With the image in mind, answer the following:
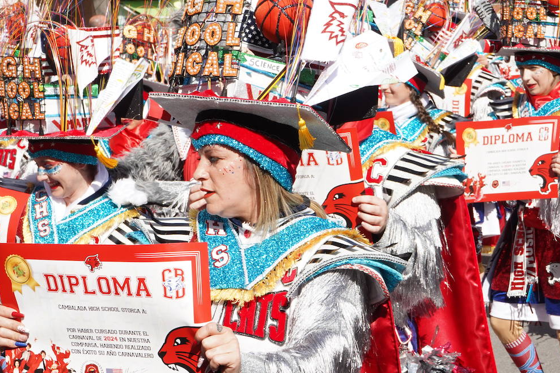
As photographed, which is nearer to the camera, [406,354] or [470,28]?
[406,354]

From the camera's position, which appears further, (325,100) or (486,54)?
(486,54)

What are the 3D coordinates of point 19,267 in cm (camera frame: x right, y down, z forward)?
(-68, 21, 226)

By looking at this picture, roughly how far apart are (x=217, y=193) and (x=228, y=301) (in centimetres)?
31

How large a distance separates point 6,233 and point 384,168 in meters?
1.72

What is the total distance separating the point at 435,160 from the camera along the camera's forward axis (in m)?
3.86

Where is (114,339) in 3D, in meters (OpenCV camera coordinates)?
(-0.41, 0.38, 2.18)

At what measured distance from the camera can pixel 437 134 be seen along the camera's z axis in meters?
4.56

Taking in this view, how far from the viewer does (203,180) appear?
2.54 m

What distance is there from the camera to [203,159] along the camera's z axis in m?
2.56

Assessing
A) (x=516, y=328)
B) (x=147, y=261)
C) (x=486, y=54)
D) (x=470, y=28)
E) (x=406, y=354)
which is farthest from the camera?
(x=486, y=54)

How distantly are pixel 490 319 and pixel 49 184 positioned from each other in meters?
2.39

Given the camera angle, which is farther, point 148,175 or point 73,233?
point 148,175

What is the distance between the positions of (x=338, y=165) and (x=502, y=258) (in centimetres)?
172

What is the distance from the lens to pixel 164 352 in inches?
83.4

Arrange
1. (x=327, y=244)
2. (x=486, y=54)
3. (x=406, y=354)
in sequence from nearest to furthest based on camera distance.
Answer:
1. (x=327, y=244)
2. (x=406, y=354)
3. (x=486, y=54)

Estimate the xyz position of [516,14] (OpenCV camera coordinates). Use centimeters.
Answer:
(140, -102, 512)

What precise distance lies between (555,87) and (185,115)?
296cm

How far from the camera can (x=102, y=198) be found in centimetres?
378

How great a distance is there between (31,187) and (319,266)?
2589 mm

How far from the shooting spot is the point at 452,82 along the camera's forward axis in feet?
17.8

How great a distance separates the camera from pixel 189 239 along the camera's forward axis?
2.66 metres

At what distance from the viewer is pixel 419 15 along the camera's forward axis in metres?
6.53
